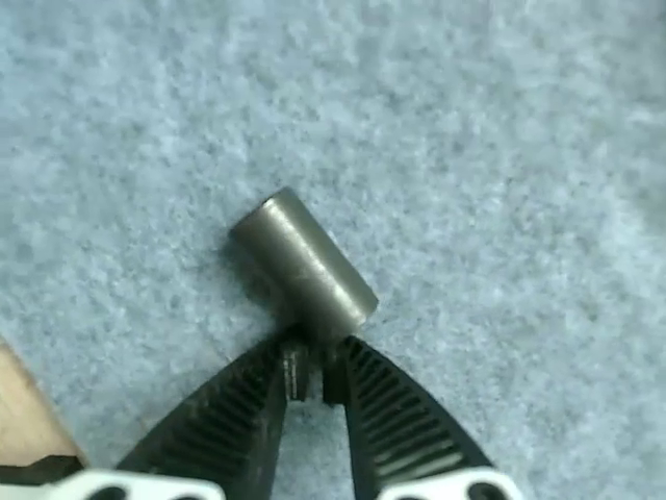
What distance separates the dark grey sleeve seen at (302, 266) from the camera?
102 millimeters.

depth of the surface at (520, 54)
105 millimeters.

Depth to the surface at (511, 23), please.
104 millimeters.

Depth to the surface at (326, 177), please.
111 millimeters.

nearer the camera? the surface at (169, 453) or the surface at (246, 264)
The surface at (169, 453).

